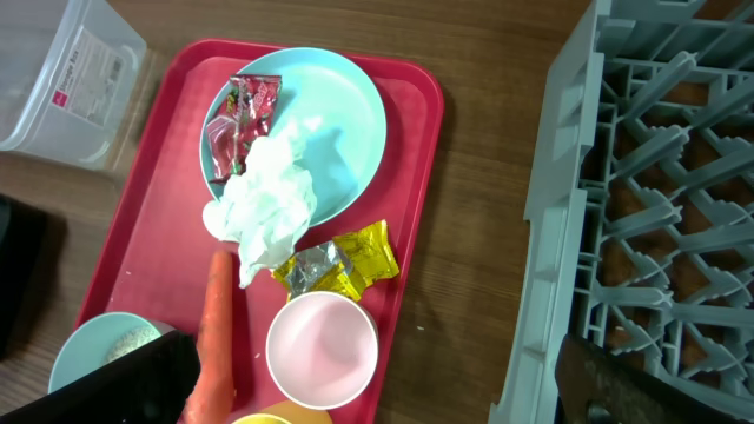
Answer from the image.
Of the light blue round plate @ 328,90 and the white tissue, the object located farther from the end-effector's fingertips is the light blue round plate.
Along the image's vertical axis, the yellow snack wrapper is displaced from the light blue round plate @ 328,90 in this direction: down.
From the camera's view, the yellow snack wrapper is located, with respect to the hand, on the left.
